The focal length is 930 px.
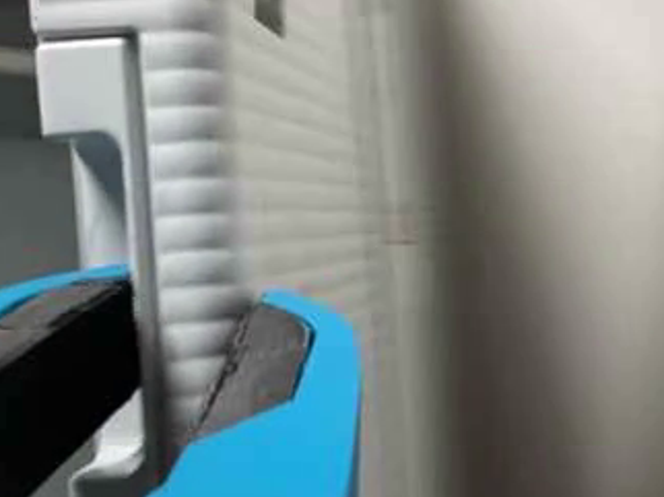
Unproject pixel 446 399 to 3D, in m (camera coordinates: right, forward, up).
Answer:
(0.047, 0.383, -0.063)

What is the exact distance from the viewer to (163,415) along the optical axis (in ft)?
0.454

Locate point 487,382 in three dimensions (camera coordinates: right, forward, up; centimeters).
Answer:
(6.6, 38.9, -5.7)

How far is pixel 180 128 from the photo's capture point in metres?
0.136

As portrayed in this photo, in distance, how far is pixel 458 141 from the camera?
0.389m

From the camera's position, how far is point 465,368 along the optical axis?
0.391 m

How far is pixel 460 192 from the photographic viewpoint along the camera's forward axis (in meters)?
0.391

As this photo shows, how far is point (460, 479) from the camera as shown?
39.0 centimetres

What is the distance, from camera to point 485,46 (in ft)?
1.249

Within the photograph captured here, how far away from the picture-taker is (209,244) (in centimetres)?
13.7

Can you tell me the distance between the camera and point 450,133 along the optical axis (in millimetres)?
390

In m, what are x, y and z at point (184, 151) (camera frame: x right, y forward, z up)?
(-0.021, 0.136, 0.014)
